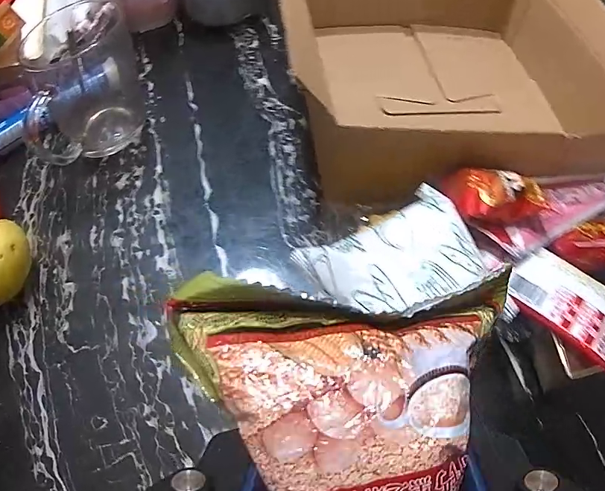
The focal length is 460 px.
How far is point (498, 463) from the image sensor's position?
77mm

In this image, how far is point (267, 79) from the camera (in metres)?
0.388

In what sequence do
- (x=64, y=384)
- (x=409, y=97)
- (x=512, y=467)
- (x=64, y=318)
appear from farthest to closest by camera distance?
(x=409, y=97)
(x=64, y=318)
(x=64, y=384)
(x=512, y=467)

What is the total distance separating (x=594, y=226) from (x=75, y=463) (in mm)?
375

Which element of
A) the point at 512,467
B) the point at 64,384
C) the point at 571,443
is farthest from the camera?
the point at 64,384

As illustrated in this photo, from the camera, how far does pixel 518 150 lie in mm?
259

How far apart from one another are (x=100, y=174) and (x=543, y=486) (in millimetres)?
354

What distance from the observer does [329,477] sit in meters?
0.074

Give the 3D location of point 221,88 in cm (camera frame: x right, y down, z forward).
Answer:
(-7.3, -13.9, 38.4)

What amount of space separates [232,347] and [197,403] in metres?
0.188

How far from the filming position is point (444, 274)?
0.213 meters

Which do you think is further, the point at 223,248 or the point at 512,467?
the point at 223,248

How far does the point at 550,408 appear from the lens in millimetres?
242

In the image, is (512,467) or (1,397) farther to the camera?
(1,397)

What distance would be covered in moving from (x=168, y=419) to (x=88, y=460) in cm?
5.9

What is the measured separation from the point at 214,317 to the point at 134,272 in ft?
0.740

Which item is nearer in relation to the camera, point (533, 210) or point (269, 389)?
point (269, 389)

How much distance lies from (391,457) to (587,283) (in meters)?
0.225

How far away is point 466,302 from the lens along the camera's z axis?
9.8 cm

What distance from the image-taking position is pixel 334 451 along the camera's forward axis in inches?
2.95

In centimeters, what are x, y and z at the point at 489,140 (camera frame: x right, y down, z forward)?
(10.8, -6.4, 24.8)

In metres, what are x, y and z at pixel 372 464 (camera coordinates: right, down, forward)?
(0.012, 0.039, 0.075)

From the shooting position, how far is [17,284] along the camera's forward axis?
26.6cm
